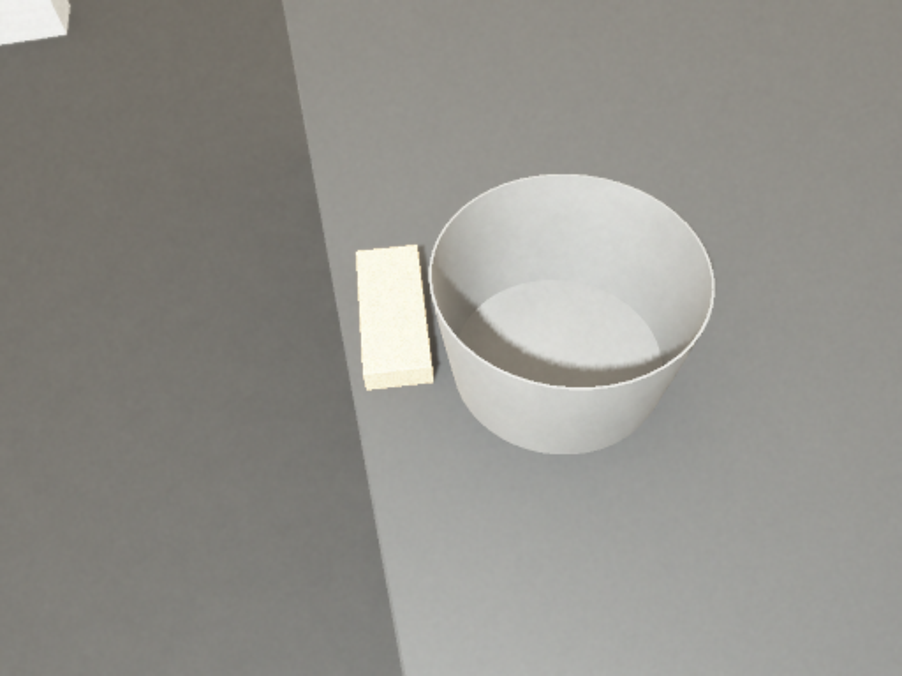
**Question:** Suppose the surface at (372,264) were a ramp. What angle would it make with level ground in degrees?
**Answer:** 0

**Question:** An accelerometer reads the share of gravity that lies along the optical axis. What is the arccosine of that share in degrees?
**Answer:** 36

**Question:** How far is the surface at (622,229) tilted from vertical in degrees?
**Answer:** 7

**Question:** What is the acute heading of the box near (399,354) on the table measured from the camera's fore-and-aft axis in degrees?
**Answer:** 4

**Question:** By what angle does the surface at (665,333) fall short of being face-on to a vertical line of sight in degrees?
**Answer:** 82

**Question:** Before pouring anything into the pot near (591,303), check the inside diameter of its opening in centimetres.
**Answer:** 19.0

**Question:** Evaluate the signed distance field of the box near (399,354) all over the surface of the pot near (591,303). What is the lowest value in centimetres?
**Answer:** 1.4

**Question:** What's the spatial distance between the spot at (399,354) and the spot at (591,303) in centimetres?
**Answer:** 17.0

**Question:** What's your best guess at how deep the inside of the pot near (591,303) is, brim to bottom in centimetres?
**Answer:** 10.7

